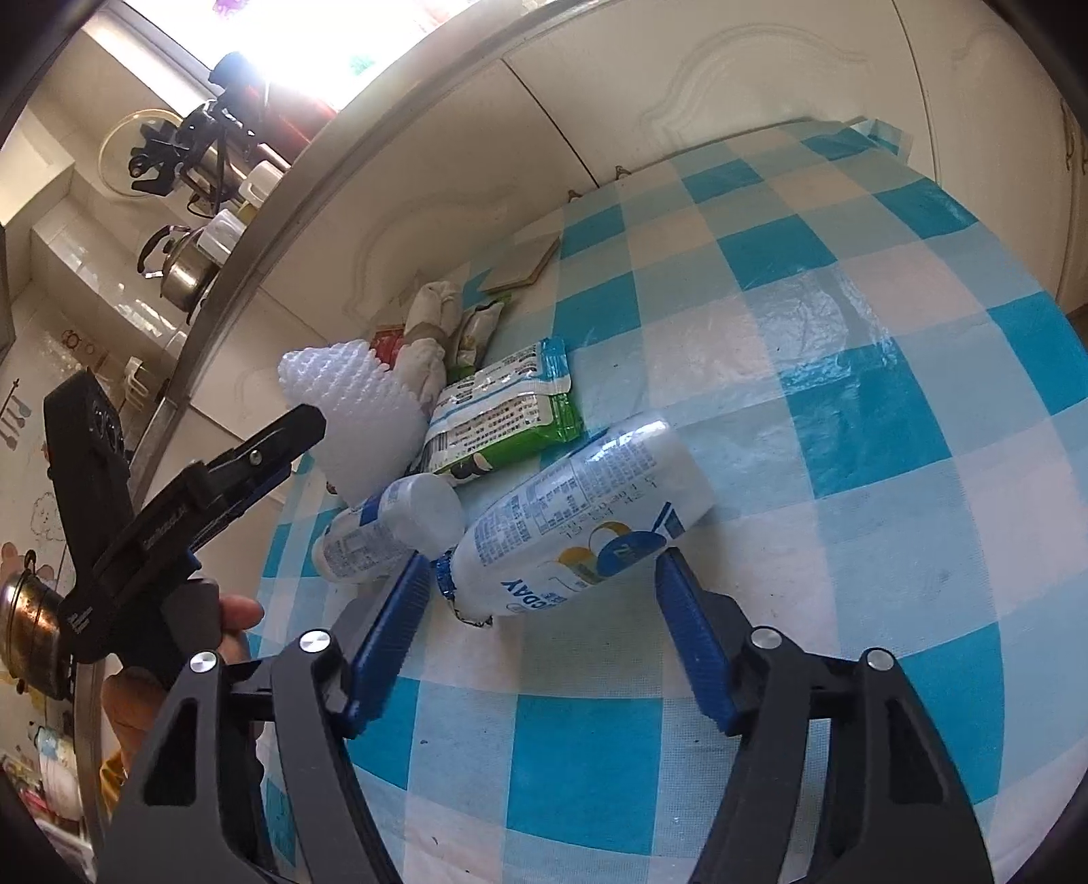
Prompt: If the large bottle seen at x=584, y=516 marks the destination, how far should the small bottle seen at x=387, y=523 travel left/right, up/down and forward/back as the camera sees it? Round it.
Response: 0.08 metres right / 0.01 metres up / 0.05 metres back

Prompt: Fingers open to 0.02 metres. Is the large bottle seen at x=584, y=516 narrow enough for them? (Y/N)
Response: N

